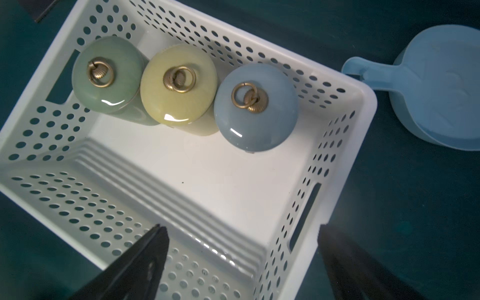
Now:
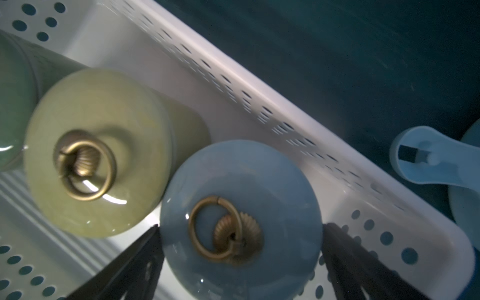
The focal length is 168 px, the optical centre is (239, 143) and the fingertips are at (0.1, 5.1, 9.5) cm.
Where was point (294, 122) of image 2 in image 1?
[279, 54]
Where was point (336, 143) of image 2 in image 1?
[305, 61]
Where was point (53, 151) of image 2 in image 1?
[162, 78]
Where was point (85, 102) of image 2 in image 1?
[175, 55]
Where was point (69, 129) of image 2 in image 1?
[169, 67]
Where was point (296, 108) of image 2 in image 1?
[279, 47]
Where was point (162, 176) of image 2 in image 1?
[215, 82]
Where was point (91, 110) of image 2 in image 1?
[179, 58]
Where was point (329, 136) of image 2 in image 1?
[301, 57]
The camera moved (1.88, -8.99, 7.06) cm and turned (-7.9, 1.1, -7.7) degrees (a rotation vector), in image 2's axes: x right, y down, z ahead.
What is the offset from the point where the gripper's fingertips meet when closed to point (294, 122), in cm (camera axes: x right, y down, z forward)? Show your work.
Same point in image 1: (279, 54)
Lens distortion: small, but non-square pixels can throw off triangulation
Depth by eye ≈ 8.1 cm
Right of the camera = (x − centre x) × depth / focal length = (294 − 239) × 8.1 / 168 = 2.7 cm
Down from the camera = (y − centre y) × depth / focal length = (122 − 143) × 8.1 / 168 = -1.0 cm
From the fingertips = (right, down, depth) − fingertips = (2.7, -1.0, 8.1) − (0.1, 5.1, 9.5) = (2.6, -6.1, -1.4) cm
Is that point where the fingertips would close? no
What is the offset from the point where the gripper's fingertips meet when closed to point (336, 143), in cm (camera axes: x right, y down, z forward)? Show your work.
Same point in image 1: (305, 61)
Lens distortion: small, but non-square pixels can throw off triangulation
Depth by eye ≈ 7.8 cm
Right of the camera = (x − centre x) × depth / focal length = (336 − 239) × 7.8 / 168 = 4.5 cm
Down from the camera = (y − centre y) × depth / focal length = (143 − 143) × 7.8 / 168 = 0.0 cm
From the fingertips = (right, down, depth) − fingertips = (4.5, 0.0, 7.8) − (0.1, 5.1, 9.5) = (4.4, -5.1, -1.7) cm
Is that point where the fingertips would close? no
